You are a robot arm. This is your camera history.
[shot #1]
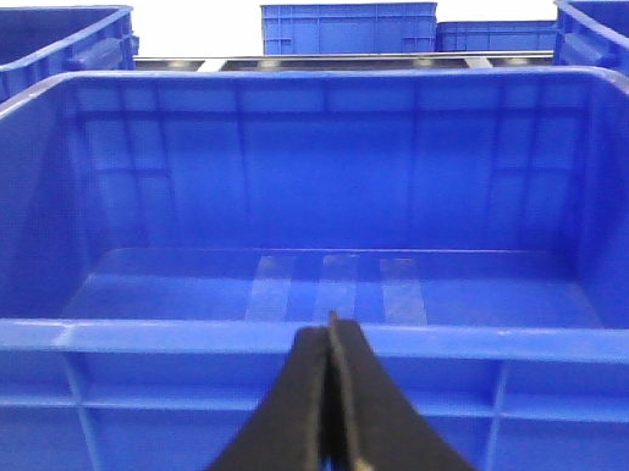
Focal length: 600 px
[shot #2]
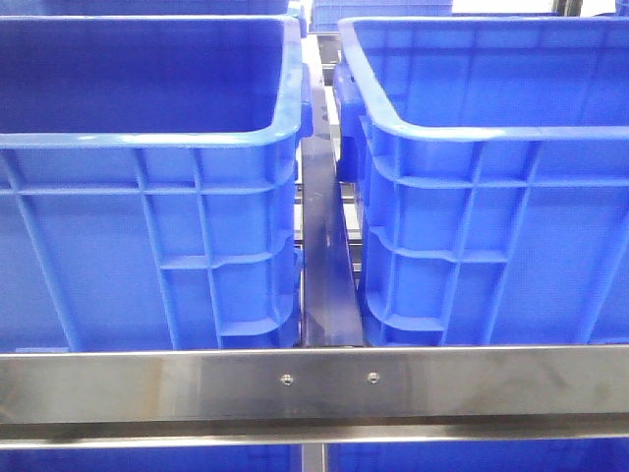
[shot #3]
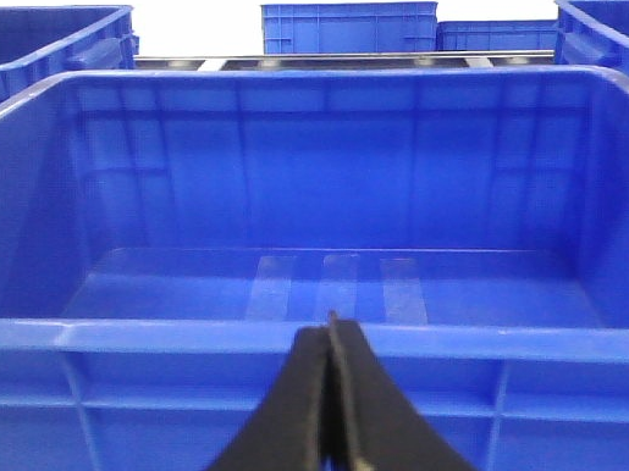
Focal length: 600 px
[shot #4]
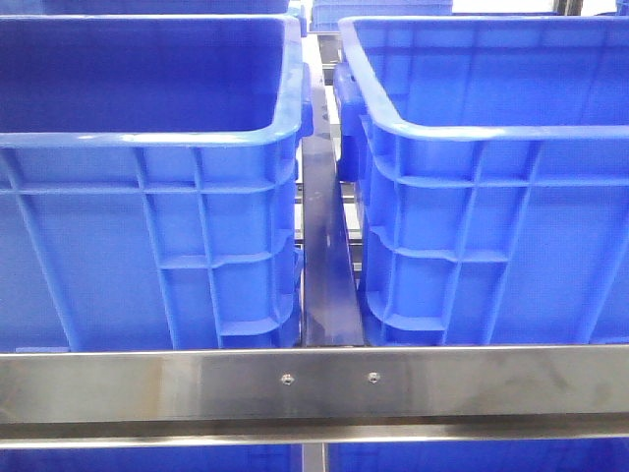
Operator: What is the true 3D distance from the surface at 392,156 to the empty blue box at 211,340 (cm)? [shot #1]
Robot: 32.5 centimetres
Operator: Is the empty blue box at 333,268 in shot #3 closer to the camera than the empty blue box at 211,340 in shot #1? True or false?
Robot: false
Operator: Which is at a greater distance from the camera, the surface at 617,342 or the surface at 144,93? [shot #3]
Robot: the surface at 144,93
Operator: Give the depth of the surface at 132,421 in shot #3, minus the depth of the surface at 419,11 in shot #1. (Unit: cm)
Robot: -122.2 centimetres
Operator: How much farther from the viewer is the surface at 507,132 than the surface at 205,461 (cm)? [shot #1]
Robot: 25.1 centimetres
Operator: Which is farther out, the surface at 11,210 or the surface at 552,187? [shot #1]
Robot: the surface at 552,187
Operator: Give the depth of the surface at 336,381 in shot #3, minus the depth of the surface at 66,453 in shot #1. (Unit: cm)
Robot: -12.9 centimetres
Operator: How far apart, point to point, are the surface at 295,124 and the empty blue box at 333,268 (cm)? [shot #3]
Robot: 12.4 centimetres
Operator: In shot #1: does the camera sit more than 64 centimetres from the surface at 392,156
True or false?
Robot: false
